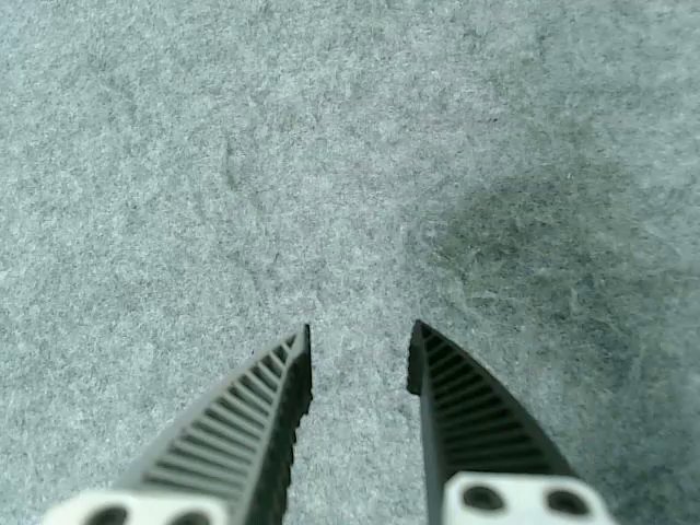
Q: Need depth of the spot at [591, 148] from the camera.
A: 205 mm from the camera.
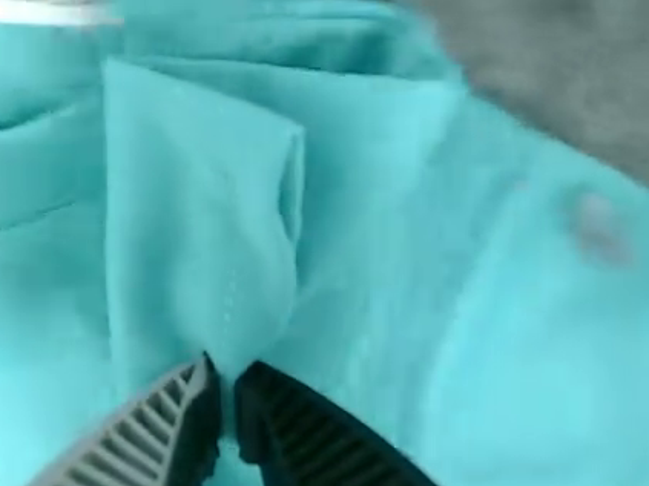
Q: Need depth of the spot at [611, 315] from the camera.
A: 144 mm from the camera.
